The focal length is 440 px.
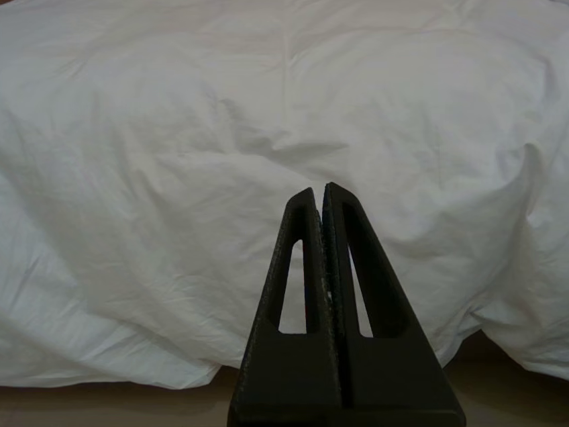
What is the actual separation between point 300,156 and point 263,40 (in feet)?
0.763

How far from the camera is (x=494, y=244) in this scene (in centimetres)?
52.3

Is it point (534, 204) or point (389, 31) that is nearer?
point (534, 204)

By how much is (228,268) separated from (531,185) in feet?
1.209

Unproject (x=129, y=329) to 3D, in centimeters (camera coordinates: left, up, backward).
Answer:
(21.4, -16.1, -60.3)

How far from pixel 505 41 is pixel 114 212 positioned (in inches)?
22.11

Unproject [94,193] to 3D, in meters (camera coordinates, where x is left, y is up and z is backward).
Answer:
(0.231, 0.025, -0.533)

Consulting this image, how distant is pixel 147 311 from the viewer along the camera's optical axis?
1.863 feet

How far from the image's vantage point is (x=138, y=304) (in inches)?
22.27

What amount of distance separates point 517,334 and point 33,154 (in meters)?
0.678

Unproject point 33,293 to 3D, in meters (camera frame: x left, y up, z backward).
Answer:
(0.332, -0.106, -0.575)

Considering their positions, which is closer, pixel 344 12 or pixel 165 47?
pixel 165 47

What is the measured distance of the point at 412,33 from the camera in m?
0.629

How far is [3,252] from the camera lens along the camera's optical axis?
56.1 centimetres

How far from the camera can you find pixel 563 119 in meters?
0.500

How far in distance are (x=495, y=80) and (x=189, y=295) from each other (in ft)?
1.516

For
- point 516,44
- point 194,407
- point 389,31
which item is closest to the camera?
point 516,44

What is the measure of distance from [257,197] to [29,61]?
0.383 metres

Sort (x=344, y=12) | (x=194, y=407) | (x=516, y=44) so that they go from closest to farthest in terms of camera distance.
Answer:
1. (x=516, y=44)
2. (x=344, y=12)
3. (x=194, y=407)

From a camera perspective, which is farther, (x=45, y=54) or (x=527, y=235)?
(x=45, y=54)

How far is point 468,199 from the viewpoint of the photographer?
498 millimetres

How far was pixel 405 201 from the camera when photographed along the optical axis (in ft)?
1.667

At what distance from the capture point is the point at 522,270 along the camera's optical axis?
1.791 feet
